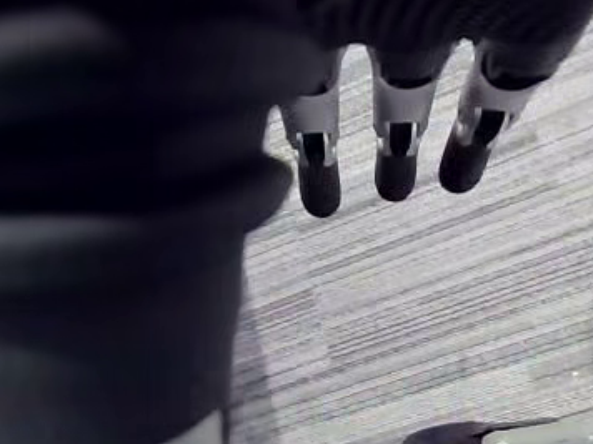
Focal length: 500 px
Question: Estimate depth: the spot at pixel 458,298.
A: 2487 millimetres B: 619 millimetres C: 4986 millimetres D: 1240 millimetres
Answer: B

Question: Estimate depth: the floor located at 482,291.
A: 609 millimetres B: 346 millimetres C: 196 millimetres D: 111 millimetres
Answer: A

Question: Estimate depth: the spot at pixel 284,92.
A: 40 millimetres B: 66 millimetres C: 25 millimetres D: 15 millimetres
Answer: B

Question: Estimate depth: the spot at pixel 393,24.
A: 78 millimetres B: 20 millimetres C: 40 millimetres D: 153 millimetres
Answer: A

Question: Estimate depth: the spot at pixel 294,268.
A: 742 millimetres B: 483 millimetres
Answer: A

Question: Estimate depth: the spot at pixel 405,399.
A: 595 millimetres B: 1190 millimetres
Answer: A

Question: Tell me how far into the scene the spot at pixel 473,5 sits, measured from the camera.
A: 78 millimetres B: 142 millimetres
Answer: A

